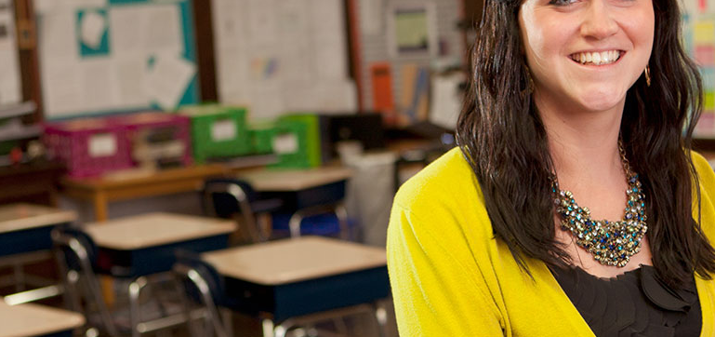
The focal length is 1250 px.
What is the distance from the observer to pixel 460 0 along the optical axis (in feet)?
24.0

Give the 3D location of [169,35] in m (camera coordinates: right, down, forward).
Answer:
(-1.14, -0.80, 7.60)

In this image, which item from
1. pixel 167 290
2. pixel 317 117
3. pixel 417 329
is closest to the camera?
pixel 417 329

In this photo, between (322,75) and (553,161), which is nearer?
(553,161)

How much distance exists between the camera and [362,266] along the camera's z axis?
3.97 meters

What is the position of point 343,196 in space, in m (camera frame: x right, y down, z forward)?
(-0.07, 0.14, 6.28)

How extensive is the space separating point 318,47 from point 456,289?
692 centimetres

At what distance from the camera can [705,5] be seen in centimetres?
593

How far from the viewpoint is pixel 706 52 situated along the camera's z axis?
5.95 meters

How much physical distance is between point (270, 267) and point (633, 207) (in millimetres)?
2592

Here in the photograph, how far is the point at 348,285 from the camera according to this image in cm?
398

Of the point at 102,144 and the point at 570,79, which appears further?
the point at 102,144

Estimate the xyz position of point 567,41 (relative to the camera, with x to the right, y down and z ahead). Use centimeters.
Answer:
(23, -14, 139)

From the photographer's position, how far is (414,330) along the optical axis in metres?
1.38

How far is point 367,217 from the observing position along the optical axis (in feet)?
22.1

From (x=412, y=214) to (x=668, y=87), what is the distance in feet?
1.34

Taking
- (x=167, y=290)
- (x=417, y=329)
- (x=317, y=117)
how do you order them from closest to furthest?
(x=417, y=329) < (x=167, y=290) < (x=317, y=117)

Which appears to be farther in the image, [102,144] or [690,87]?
[102,144]

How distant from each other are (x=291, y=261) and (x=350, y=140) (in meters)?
3.46

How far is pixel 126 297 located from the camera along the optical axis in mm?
6928

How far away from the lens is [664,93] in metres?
1.57

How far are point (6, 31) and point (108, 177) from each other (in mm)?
1019

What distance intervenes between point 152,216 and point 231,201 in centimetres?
53
